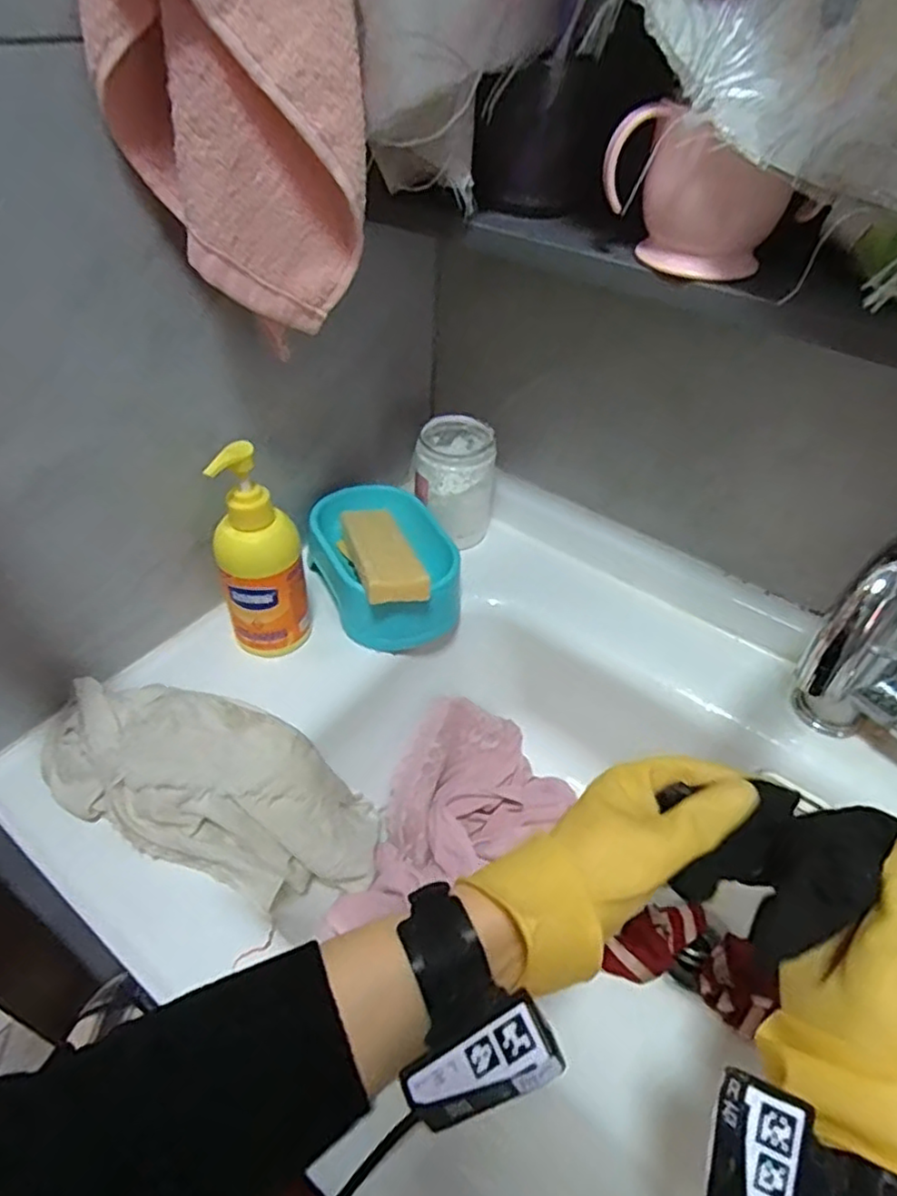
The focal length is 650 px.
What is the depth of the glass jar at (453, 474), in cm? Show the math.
Opposite edges: (468, 416), (459, 550)
Real span ≈ 12.7 cm
Span in pixels = √((468 − 459)² + (550 − 416)²) = 134 px
Distance = focal length × real span / span in pixels = 650 × 12.7 / 134 = 61.6 cm
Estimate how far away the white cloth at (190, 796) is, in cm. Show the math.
Opposite edges: (57, 715), (372, 875)
Real span ≈ 24.4 cm
Span in pixels = √((372 − 57)² + (875 − 715)²) = 353 px
Distance = focal length × real span / span in pixels = 650 × 24.4 / 353 = 44.9 cm
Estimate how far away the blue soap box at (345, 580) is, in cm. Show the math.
Opposite edges: (385, 484), (385, 653)
Real span ≈ 14.6 cm
Span in pixels = 653 − 484 = 169 px
Distance = focal length × real span / span in pixels = 650 × 14.6 / 169 = 56.2 cm
